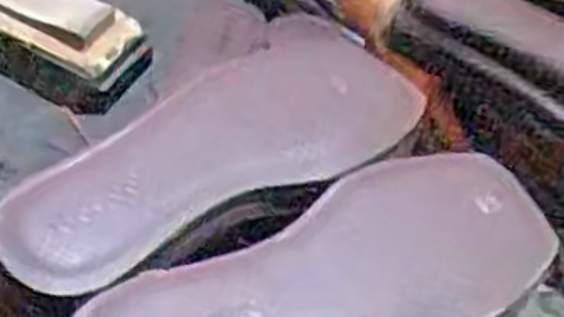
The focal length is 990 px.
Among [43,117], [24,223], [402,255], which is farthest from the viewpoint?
[43,117]

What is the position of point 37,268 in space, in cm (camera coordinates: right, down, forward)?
(-10.2, 4.6, 40.5)

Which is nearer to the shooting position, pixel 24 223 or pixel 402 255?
pixel 24 223

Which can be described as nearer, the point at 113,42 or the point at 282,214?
the point at 282,214

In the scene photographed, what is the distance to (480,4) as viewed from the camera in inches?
31.19

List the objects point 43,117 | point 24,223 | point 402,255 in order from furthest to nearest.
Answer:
1. point 43,117
2. point 402,255
3. point 24,223

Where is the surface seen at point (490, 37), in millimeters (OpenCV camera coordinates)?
(149, -88, 744)

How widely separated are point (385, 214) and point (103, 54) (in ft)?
1.355

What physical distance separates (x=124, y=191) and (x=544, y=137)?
0.405 meters

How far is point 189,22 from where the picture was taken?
0.889 metres

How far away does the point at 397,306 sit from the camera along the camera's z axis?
0.435 m

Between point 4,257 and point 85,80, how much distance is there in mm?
428

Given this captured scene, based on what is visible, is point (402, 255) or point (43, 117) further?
point (43, 117)

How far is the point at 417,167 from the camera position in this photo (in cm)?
50.3

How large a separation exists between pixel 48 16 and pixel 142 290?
1.535ft

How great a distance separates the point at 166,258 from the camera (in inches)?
17.13

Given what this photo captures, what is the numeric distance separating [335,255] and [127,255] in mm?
94

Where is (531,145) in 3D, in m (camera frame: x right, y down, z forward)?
(0.183, -0.010, 0.769)

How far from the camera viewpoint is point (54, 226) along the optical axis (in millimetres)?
421

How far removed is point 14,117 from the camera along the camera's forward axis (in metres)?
0.807

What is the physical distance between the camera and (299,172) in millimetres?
486

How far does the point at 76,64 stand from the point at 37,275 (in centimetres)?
44.1

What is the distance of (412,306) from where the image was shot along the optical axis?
0.437 metres
